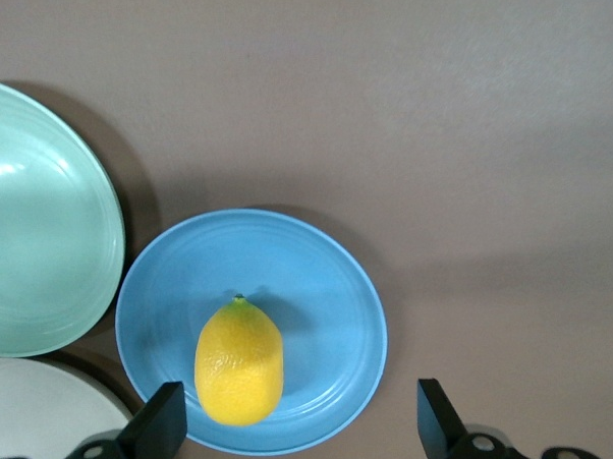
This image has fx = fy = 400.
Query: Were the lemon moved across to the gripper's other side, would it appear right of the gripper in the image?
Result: Yes
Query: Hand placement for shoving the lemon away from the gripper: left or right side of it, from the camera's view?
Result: Right
